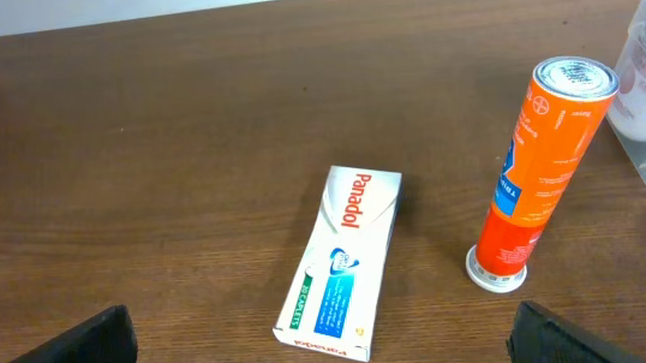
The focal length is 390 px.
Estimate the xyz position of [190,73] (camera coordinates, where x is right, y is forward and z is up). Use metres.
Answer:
(-0.152, 0.451, 0.124)

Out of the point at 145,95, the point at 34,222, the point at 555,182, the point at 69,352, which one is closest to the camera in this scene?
the point at 69,352

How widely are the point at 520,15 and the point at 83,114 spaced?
50.4 cm

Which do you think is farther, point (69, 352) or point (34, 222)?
point (34, 222)

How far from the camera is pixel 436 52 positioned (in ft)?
1.373

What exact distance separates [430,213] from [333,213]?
0.075m

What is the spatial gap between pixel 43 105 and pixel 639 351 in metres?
0.569

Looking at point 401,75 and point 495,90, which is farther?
point 401,75

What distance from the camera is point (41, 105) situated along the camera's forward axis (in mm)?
445

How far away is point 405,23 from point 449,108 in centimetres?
17.6

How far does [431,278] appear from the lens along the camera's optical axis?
24.0cm

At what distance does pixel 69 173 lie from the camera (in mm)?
355

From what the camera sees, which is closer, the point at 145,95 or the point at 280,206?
the point at 280,206

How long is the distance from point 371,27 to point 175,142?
0.890ft

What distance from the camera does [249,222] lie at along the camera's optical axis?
0.288 m

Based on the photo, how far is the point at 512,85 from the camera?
0.363 metres

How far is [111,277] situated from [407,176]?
0.744 ft

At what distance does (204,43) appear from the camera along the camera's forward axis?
0.499 metres

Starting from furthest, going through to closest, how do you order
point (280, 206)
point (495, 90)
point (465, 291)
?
1. point (495, 90)
2. point (280, 206)
3. point (465, 291)

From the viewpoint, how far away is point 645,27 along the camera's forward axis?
10.30 inches

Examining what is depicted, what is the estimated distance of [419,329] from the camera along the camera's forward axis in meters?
0.219

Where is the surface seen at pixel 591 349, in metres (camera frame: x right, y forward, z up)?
(0.048, 0.068, -0.030)

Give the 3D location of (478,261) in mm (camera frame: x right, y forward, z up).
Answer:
(93, 230, -48)
